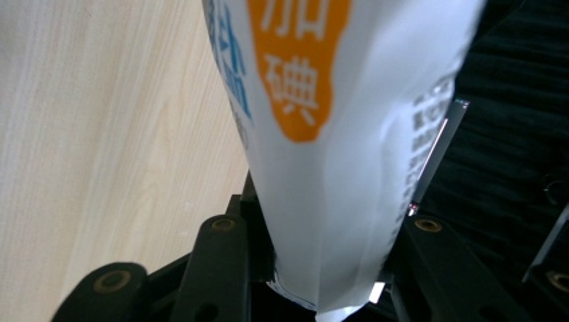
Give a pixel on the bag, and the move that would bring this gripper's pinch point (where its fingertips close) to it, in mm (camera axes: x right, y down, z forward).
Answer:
[336,154], offset (0, -8, -62)

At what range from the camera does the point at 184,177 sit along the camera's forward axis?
305 millimetres

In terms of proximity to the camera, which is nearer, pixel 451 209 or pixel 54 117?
pixel 54 117

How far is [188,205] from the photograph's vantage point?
338 millimetres

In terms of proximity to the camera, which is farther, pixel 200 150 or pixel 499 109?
pixel 499 109

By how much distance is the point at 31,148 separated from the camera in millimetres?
152

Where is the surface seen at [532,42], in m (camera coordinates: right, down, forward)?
(1.667, -0.796, 1.948)

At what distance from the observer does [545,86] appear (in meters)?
1.95

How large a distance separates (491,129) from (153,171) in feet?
8.26

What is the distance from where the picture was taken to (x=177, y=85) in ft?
0.78

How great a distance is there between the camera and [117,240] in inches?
9.57

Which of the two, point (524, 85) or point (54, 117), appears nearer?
point (54, 117)

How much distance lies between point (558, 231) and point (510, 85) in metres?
1.09

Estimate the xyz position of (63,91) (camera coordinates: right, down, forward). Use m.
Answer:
(-0.119, -0.037, 0.156)

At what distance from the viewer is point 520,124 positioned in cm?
204.6

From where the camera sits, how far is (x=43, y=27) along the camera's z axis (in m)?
0.14

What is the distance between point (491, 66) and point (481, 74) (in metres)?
0.08

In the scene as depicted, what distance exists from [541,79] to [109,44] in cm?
261.5
